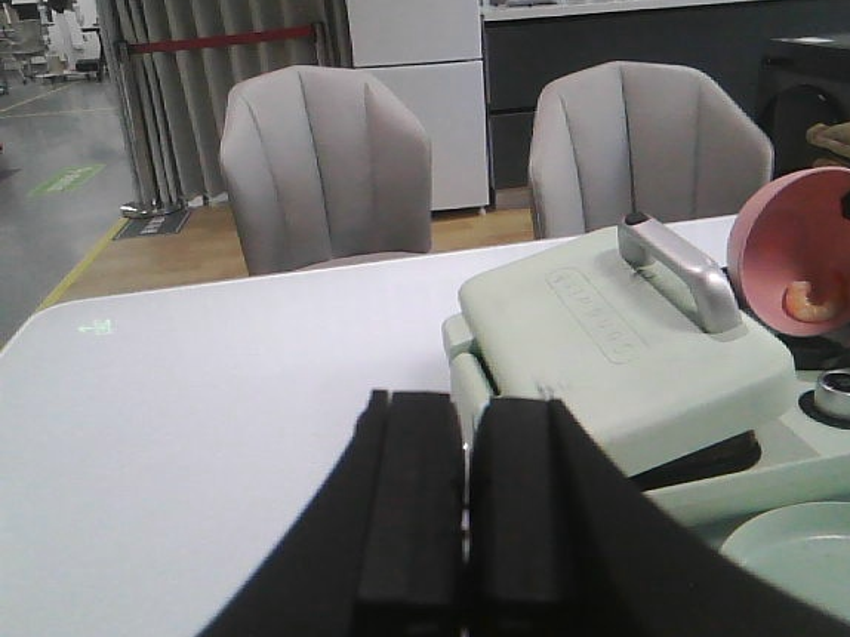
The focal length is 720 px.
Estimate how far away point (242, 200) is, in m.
1.584
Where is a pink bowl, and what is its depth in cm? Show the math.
Location: (791, 234)
Endpoints: (797, 172), (822, 333)
Apparent size = sqrt((822 - 797)**2 + (333 - 172)**2) = 163 px
Actual size ~ 12.3 cm
Distance = focal length * actual size / apparent size = 720 * 12.3 / 163 = 54.3 cm
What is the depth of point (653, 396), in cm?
41.8
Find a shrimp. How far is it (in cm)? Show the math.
Location: (801, 307)
Endpoints: (783, 304), (845, 297)
Apparent size = sqrt((845 - 783)**2 + (304 - 297)**2) = 62 px
Actual size ~ 4.7 cm
Distance = focal length * actual size / apparent size = 720 * 4.7 / 62 = 54.6 cm
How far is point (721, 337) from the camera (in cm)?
44.5
